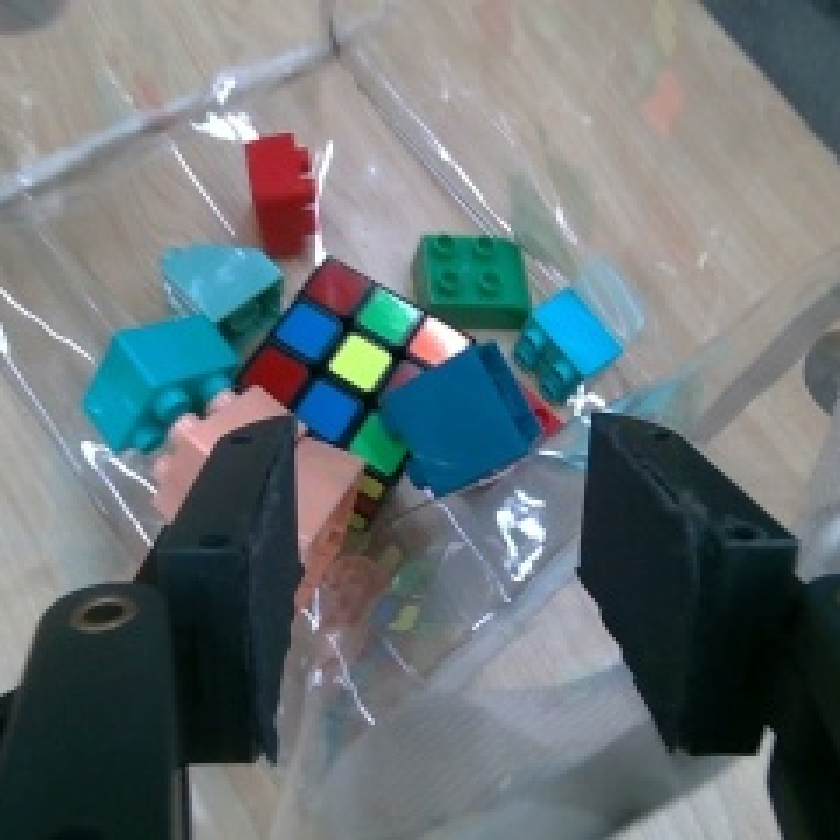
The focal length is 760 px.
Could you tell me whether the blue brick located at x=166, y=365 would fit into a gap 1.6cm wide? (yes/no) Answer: No
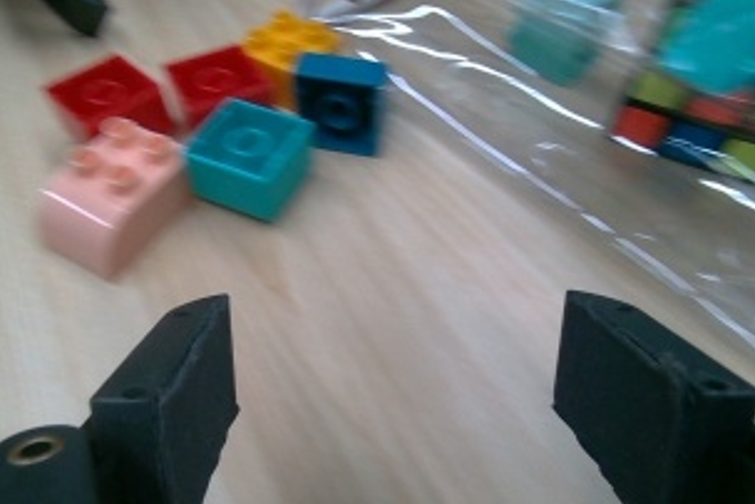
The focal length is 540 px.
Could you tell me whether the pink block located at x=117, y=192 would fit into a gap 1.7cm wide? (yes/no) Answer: No
